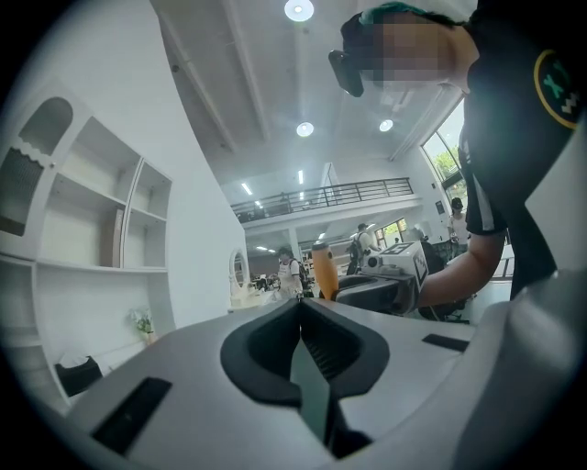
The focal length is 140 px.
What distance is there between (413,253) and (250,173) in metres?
5.762

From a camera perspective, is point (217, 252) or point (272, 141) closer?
point (217, 252)

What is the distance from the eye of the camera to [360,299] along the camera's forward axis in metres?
0.155

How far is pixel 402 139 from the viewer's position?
439.9 cm

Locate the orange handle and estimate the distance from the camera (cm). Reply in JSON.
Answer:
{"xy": [323, 271], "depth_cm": 15.9}

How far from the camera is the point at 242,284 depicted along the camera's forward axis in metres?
2.309

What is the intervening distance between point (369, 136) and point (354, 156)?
1.018 meters

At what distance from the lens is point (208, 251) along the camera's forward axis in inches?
62.07

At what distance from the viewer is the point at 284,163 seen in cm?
502.6

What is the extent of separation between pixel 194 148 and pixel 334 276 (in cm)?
233.7

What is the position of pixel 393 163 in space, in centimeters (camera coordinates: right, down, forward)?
(431.0, -300.8, 496.1)

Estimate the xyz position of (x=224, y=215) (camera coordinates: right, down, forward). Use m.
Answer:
(-1.265, -0.307, 2.320)

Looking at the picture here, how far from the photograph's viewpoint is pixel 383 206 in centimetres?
444.8

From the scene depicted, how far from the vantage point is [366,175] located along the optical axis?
16.174 feet

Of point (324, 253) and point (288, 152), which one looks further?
point (288, 152)

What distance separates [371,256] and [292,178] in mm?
5584

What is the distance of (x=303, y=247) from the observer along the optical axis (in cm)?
560.8

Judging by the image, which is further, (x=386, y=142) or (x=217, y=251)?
(x=386, y=142)
